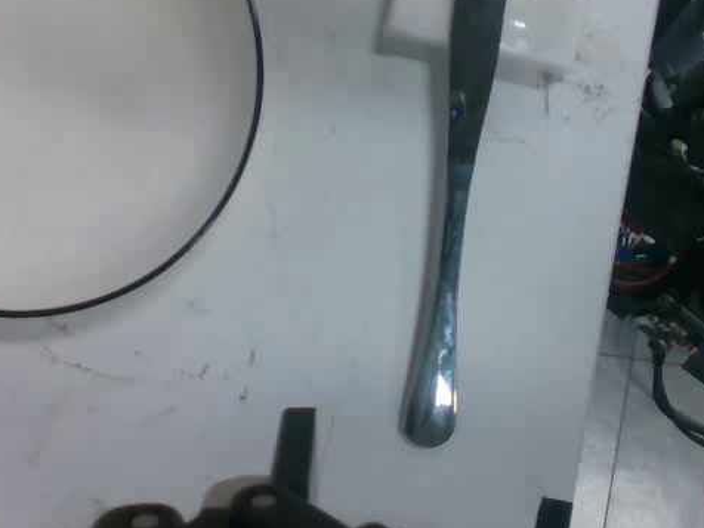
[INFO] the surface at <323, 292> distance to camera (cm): 35.5
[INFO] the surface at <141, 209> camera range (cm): 34.7
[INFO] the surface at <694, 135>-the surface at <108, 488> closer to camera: surface at <108, 488>
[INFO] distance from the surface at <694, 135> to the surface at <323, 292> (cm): 41.6
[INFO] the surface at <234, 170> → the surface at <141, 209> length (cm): 4.1
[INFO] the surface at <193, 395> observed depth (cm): 35.8
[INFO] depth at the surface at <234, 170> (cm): 33.8
